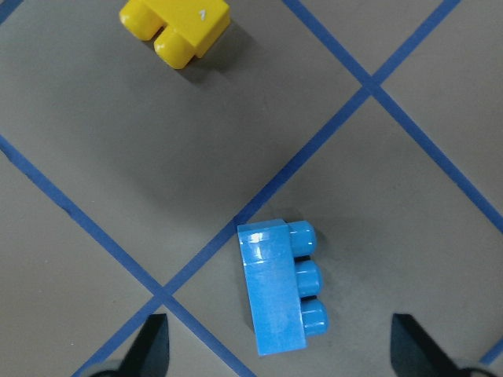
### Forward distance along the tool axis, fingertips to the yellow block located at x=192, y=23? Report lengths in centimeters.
11.1 cm

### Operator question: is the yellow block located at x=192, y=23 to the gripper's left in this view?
yes

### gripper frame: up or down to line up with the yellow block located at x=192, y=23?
up

